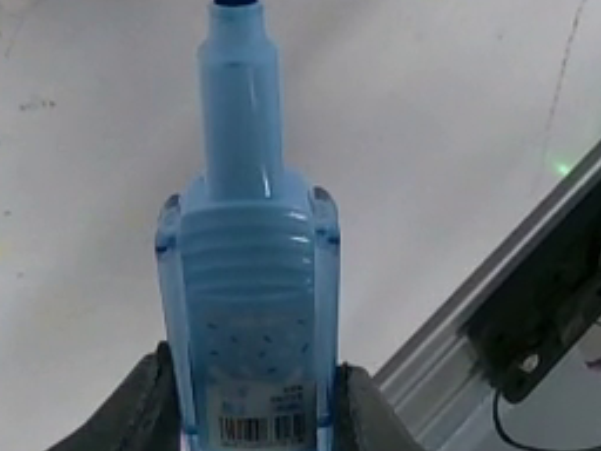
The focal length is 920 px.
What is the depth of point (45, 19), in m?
0.240
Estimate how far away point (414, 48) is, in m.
0.325
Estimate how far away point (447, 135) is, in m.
0.356
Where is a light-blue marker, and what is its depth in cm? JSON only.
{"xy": [245, 252], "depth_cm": 13.2}
